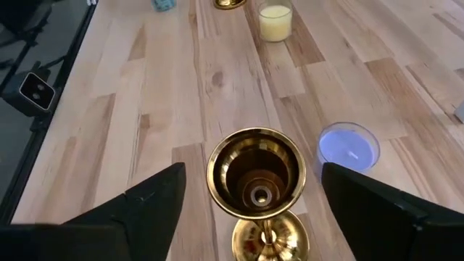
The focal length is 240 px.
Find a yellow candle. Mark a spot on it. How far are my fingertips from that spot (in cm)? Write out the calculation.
Where the fingertips would meet: at (258, 171), depth ≈ 10.9 cm
Yellow candle: at (274, 14), depth ≈ 33.7 cm
Ahead = object depth - fingertip depth = 33.7 - 10.9 = 22.8 cm
Right of the fingertips ≈ 4.6 cm
Down from the fingertips ≈ -18.9 cm
Distance = √(ahead² + right² + down²) = √(22.8² + 4.6² + (-18.9)²) = 30.0 cm
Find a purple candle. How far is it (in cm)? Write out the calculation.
Location: (349, 148)
Edge pixels: (317, 151), (378, 144)
Size in pixels = √((378 - 317)² + (151 - 144)²) = 61 px
Physical size ≈ 5.6 cm
Depth = focal length × physical size / size in pixels = 240 × 5.6 / 61 = 22.0 cm
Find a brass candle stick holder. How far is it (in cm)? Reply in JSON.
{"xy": [264, 242], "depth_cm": 20.5}
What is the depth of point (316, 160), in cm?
22.9
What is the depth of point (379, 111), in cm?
27.0
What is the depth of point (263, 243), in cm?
20.5
